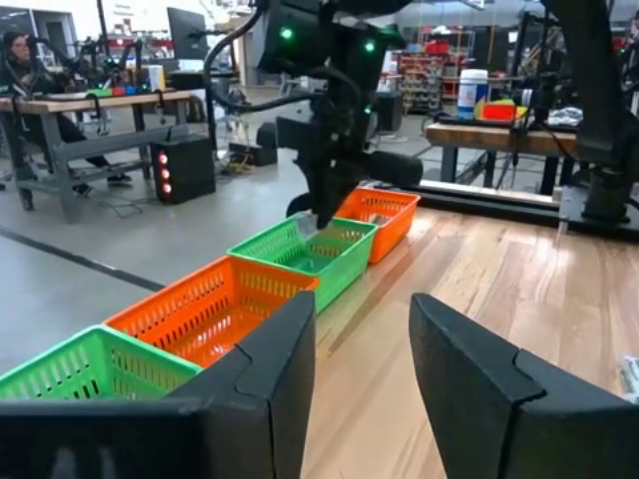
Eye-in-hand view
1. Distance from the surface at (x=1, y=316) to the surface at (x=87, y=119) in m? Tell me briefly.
Straight line: 1.85 m.
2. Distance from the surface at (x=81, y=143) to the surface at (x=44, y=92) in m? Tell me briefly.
Straight line: 0.42 m.
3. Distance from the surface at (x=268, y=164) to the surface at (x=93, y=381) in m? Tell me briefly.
Straight line: 4.43 m.
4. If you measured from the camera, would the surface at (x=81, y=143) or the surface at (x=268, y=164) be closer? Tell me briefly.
Going with the surface at (x=81, y=143).
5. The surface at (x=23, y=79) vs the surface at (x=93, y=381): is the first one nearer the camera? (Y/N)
N
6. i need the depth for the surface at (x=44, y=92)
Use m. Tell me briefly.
Roughly 3.01 m.
